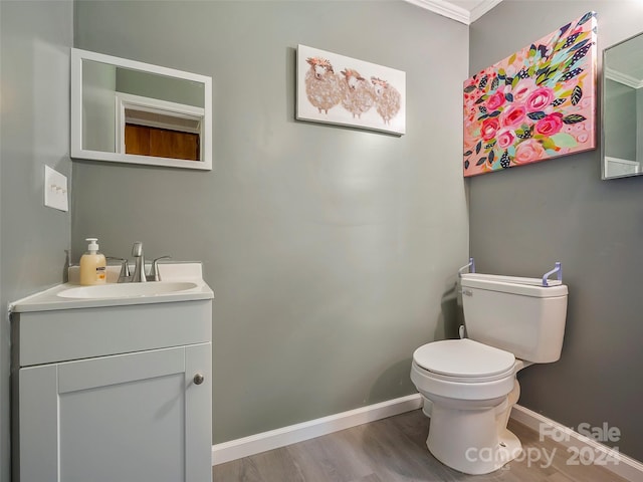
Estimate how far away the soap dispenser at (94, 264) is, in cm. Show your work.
Opposite edges: (93, 237), (93, 285)
True size ≈ 17.0 cm
Size in pixels = 285 − 237 = 48 px
Focal length ≈ 320 px
Distance from the camera = focal length × true size ÷ size in pixels = 320 × 17.0 ÷ 48 = 113.3 cm
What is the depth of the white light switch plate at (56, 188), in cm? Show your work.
Opposite edges: (53, 168), (55, 209)
True size ≈ 13.3 cm
Size in pixels = √((55 − 53)² + (209 − 168)²) = 41 px
Distance from the camera = focal length × true size ÷ size in pixels = 320 × 13.3 ÷ 41 = 103.8 cm
